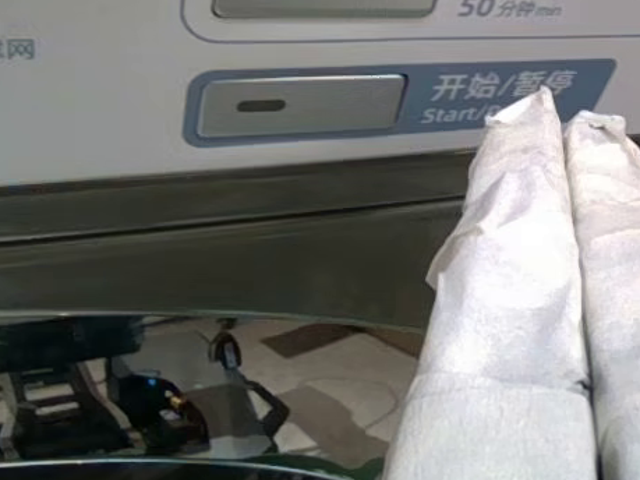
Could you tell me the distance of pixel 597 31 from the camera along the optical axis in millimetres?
128

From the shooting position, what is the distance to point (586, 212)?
4.43 inches

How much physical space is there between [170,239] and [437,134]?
0.042m

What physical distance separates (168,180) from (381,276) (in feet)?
0.164

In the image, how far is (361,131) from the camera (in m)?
0.131

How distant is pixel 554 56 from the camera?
0.129 metres

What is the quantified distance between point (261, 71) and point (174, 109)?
0.039ft

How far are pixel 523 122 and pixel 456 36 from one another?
1.7 cm

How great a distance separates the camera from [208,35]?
110 millimetres

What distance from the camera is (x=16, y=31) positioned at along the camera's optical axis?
103 mm

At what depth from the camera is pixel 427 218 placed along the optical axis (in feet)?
0.505

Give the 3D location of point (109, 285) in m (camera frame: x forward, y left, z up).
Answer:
(0.144, 0.031, -0.007)

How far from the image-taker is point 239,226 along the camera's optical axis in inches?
5.53

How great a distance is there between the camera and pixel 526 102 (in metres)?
0.131

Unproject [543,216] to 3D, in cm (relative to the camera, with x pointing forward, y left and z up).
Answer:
(10.9, -2.8, 0.3)

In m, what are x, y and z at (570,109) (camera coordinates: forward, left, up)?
(0.140, -0.040, 0.021)
